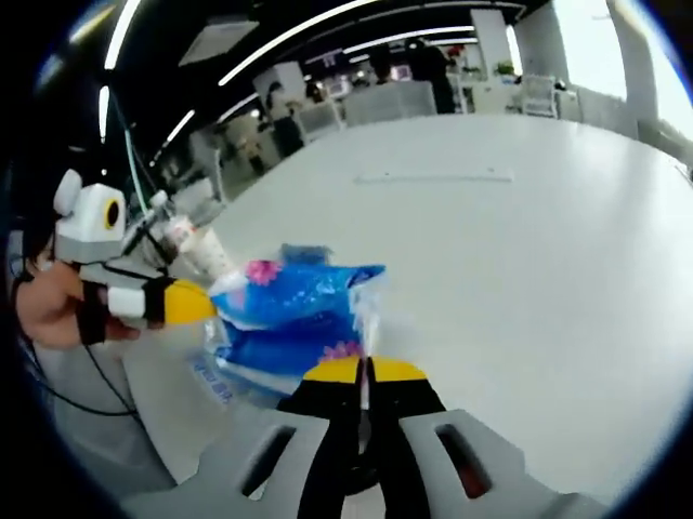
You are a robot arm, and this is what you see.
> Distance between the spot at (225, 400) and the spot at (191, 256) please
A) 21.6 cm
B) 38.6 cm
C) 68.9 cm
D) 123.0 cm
A
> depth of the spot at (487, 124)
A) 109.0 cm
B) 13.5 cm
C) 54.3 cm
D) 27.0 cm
C
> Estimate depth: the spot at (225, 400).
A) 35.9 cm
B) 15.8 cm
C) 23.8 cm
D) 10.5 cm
B
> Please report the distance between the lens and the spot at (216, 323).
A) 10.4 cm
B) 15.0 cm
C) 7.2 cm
B
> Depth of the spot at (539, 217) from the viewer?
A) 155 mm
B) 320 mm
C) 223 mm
C
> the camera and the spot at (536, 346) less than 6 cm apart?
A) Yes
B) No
B
